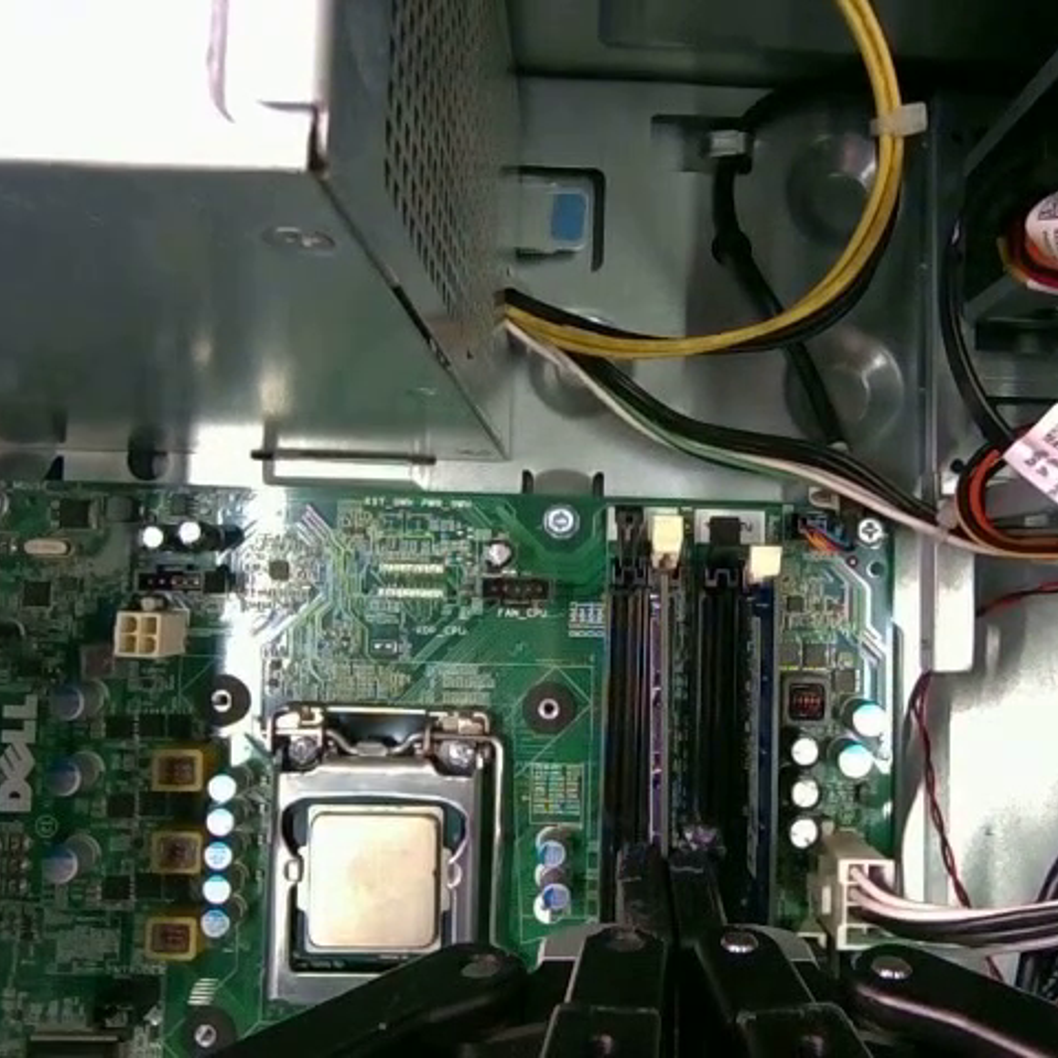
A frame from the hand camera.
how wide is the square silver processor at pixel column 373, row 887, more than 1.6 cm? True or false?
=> True.
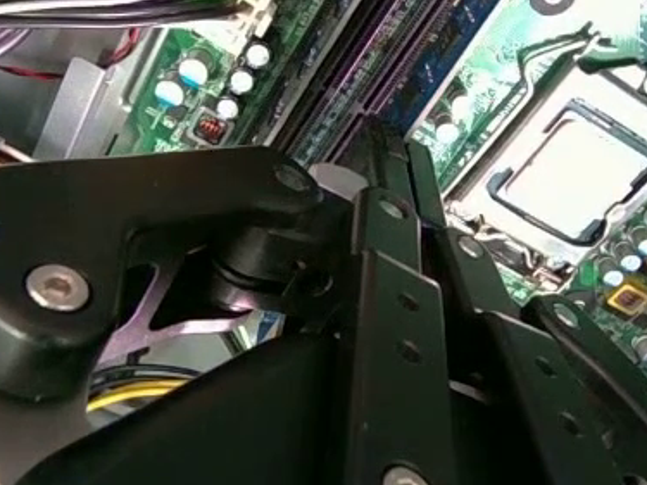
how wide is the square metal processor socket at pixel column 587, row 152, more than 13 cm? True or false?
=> False.
